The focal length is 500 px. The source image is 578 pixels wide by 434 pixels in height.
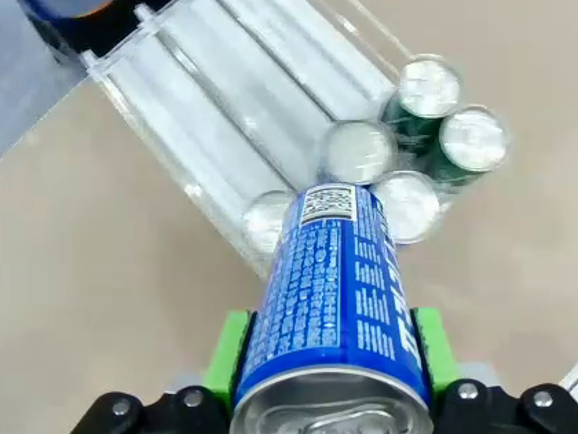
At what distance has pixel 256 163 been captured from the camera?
0.493 meters

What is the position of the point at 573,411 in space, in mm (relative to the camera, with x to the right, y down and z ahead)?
(62, 45, 92)

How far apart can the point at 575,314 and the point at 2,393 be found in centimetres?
63.9

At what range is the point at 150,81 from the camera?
1.693ft

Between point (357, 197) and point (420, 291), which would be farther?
point (420, 291)

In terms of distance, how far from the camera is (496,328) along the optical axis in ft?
1.499

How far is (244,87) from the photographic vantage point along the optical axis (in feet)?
1.659

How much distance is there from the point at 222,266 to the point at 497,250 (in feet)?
0.903

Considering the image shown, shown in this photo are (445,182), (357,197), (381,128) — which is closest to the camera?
(357,197)

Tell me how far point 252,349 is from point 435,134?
0.291 metres

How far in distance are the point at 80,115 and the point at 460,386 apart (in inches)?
20.59

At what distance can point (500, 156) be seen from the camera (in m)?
0.341

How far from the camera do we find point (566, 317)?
45.1 cm

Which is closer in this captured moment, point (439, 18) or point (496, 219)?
point (496, 219)

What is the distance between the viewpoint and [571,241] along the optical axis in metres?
0.461

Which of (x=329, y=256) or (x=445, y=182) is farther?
(x=445, y=182)

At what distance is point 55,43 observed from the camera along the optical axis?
4.755 feet

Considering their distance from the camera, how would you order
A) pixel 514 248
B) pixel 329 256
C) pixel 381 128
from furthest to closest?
pixel 514 248 > pixel 381 128 > pixel 329 256

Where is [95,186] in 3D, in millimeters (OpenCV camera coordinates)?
(-209, -30, 509)

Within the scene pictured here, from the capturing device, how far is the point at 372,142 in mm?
346

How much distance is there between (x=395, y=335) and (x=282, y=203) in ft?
0.810

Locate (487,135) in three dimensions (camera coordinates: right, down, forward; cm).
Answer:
(14.7, -5.9, 34.3)

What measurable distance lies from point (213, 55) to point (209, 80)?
0.096 feet
